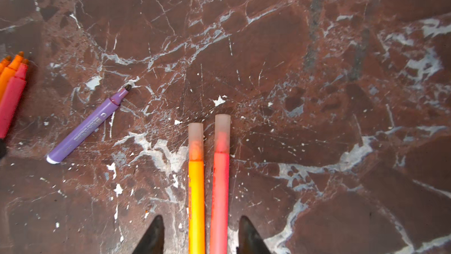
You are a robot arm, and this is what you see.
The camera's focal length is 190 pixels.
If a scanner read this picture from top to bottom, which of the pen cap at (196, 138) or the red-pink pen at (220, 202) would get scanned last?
The red-pink pen.
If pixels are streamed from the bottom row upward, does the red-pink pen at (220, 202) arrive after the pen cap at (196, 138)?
No.
